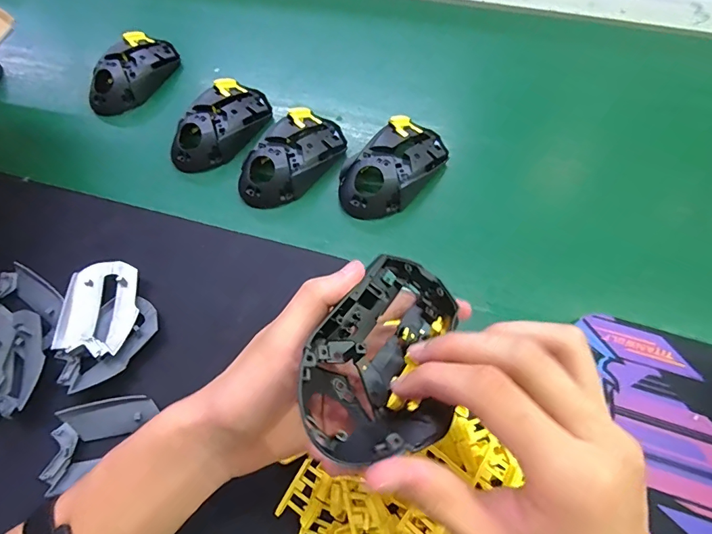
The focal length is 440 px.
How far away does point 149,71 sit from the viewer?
18.35 inches

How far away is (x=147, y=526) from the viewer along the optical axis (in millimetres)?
227

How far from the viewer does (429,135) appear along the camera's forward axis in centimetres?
42.5

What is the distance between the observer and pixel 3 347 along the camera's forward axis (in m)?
0.32

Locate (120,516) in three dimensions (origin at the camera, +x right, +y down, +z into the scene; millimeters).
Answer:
(-126, 133, 220)

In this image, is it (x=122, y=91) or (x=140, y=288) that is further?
(x=122, y=91)

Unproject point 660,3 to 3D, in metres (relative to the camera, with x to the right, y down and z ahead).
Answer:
(0.357, -0.312, 0.554)

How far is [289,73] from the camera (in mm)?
626

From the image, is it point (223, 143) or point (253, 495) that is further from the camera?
point (223, 143)

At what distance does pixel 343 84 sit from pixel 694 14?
0.41m

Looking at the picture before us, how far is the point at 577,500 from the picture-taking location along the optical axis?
6.57 inches

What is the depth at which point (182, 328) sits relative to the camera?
1.118 ft

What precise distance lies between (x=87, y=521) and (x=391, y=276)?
0.693 ft

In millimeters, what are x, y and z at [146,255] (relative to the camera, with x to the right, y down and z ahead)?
(-181, -11, 358)

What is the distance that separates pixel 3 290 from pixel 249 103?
284 mm

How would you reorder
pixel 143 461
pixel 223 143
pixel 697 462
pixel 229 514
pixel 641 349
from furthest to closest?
pixel 223 143
pixel 641 349
pixel 697 462
pixel 229 514
pixel 143 461

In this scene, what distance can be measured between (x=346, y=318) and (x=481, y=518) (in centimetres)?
11.1

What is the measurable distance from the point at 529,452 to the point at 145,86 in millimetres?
498

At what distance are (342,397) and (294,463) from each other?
9.3cm

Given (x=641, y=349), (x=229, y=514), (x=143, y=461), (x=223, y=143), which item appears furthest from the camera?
(x=223, y=143)

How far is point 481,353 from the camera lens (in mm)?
199

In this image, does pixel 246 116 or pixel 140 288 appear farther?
pixel 246 116

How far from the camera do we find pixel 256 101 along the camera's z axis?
451mm
